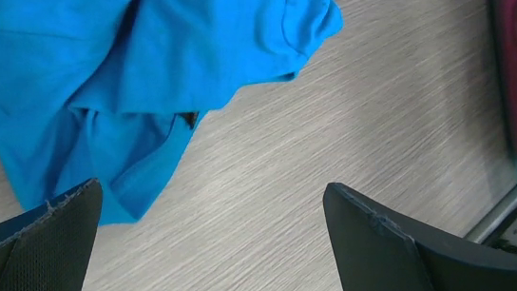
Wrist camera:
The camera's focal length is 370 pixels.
Input: From the wrist camera, does the blue cloth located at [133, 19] show up left or right of the gripper?
a. left
b. right
Output: a. left
Input: Along the direction of approach, how far does the blue cloth lie ahead of the tips?
a. 5.0 centimeters
b. 3.2 centimeters
c. 2.0 centimeters
d. 7.9 centimeters
Output: d. 7.9 centimeters
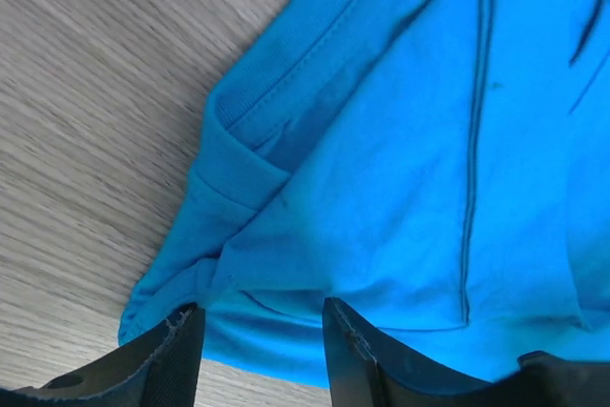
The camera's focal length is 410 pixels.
Input: From the wrist camera, does the blue cloth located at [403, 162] show up left or right of the gripper?
a. right
b. left
Output: a. right
Input: Along the direction of approach, how far does the blue cloth lie ahead of the tips?
a. 4.8 centimeters
b. 6.8 centimeters
c. 2.4 centimeters
d. 3.4 centimeters
Output: d. 3.4 centimeters
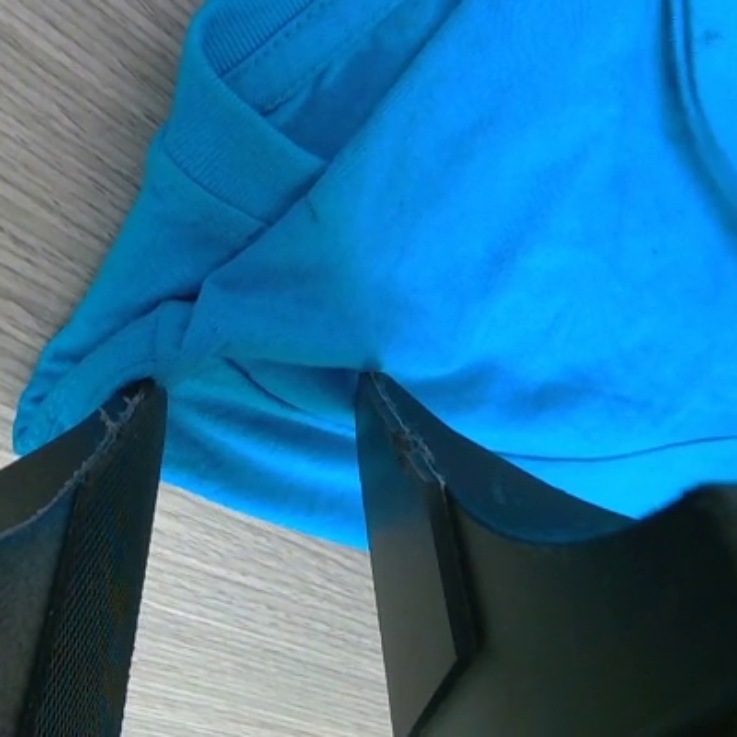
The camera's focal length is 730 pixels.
Input: From the wrist camera, does the blue cloth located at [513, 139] show up left or right of the gripper?
a. left
b. right
Output: b. right
Input: Along the direction of approach, how far does the blue cloth lie ahead of the tips?
a. 9.3 centimeters
b. 2.2 centimeters
c. 3.6 centimeters
d. 5.8 centimeters
Output: c. 3.6 centimeters
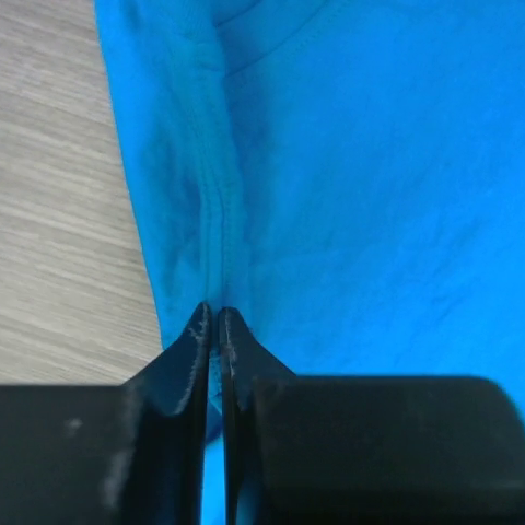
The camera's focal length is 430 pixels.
Input: From the wrist camera, does the blue cloth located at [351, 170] show up left or right of the gripper?
a. right
b. left
Output: a. right
Input: Along the direction of approach, how far does the blue cloth lie ahead of the tips?
a. 4.2 centimeters
b. 2.2 centimeters
Output: a. 4.2 centimeters
